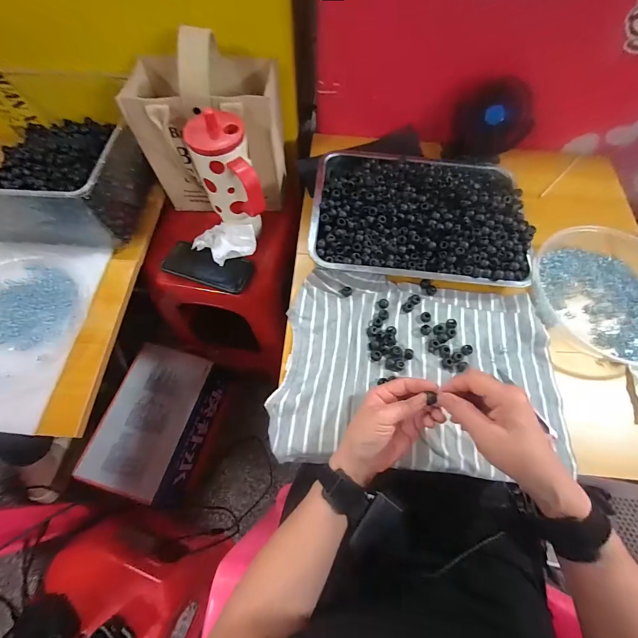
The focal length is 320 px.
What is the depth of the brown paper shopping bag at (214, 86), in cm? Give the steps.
Edge pixels: (198, 26), (198, 211)
Physical size: about 32.4 cm
Size in pixels = 211 - 26 = 185 px
Distance = focal length * physical size / size in pixels = 320 * 32.4 / 185 = 56.0 cm
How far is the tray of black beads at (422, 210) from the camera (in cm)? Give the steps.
Edge pixels: (312, 210), (534, 234)
Physical size: about 36.9 cm
Size in pixels = sqrt((534 - 312)^2 + (234 - 210)^2) = 223 px
Distance = focal length * physical size / size in pixels = 320 * 36.9 / 223 = 53.0 cm
